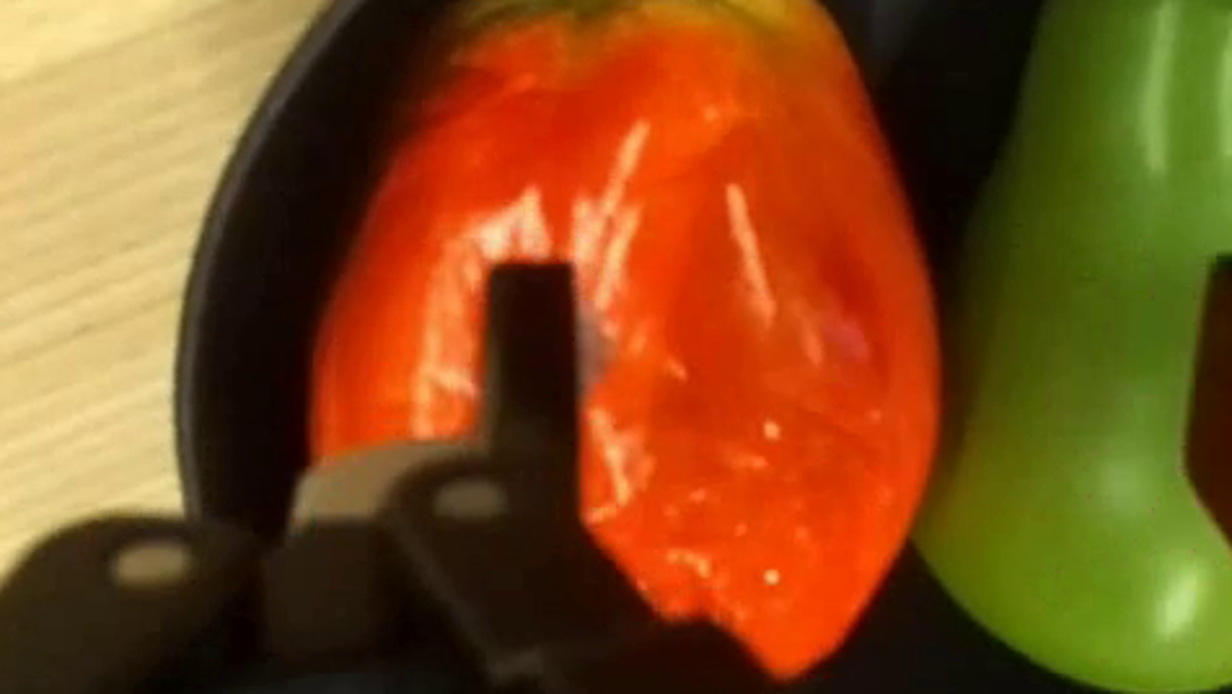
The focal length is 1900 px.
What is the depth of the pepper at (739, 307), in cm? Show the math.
Physical size ≈ 6.7 cm
Edge pixels: (395, 146), (939, 401)
Apparent size = √((939 - 395)² + (401 - 146)²) = 601 px
Distance from the camera = focal length · physical size / apparent size = 1900 · 6.7 / 601 = 21.2 cm
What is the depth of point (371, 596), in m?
0.118
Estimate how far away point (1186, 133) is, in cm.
22.0
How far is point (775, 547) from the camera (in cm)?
20.4
